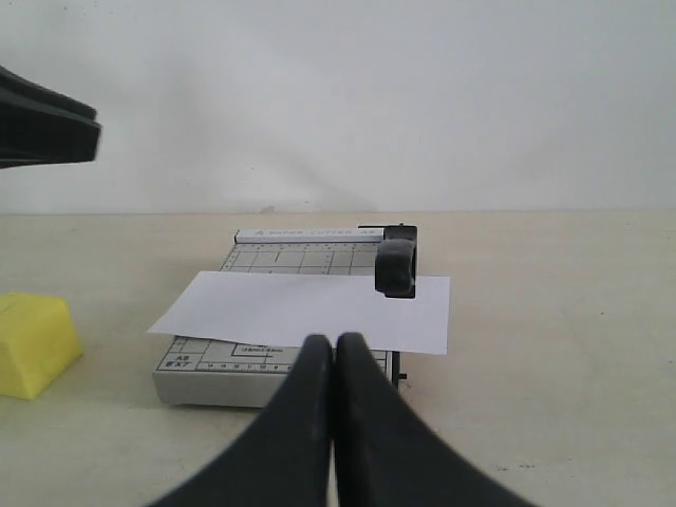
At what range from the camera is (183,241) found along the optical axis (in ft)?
2.237

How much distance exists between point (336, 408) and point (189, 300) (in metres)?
0.401

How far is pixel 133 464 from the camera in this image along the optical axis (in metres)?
0.366

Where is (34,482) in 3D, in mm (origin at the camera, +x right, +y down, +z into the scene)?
(-207, 172, 360)

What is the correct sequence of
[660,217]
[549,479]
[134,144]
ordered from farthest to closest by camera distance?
[134,144], [660,217], [549,479]

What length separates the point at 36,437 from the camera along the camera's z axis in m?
0.396

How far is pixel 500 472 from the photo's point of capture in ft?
1.102

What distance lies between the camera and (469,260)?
1.891 feet

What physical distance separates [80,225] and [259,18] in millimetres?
395

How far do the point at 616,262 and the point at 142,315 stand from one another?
494mm

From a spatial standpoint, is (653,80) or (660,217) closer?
(653,80)

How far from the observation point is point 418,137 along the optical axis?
0.656 meters

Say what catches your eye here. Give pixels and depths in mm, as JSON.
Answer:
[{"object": "yellow cube", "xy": [32, 342], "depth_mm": 425}]

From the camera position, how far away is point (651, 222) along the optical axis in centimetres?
62.3

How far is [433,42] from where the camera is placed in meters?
0.601

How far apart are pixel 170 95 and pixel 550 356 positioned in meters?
0.541

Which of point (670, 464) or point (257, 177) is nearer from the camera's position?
point (670, 464)

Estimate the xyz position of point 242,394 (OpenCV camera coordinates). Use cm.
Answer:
(-7.0, 12.2, 39.0)
